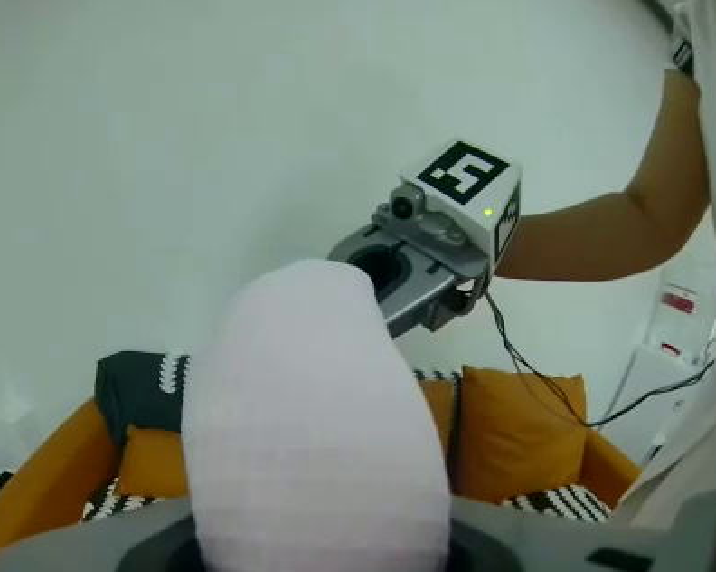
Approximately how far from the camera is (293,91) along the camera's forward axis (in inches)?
24.10

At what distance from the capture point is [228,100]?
1.879ft

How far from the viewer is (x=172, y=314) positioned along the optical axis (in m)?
0.592

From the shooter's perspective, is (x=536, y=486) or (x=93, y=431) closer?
(x=93, y=431)

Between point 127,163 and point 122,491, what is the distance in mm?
814

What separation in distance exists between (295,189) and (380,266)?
1.570ft

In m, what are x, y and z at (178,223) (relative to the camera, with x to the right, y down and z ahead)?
(-0.417, -0.166, 0.572)

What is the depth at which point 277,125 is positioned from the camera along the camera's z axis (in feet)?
2.004

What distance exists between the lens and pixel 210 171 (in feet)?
1.902

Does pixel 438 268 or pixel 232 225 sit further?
pixel 232 225

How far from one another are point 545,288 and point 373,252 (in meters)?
0.779

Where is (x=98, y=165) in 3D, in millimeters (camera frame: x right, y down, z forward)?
(-619, -342, 496)

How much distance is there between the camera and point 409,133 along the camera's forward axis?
2.296 ft

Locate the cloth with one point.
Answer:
(313,444)

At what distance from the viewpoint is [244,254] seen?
62.2 cm

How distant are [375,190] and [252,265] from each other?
34.9 centimetres

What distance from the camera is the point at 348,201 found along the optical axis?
66.8cm

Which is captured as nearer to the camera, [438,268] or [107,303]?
[438,268]
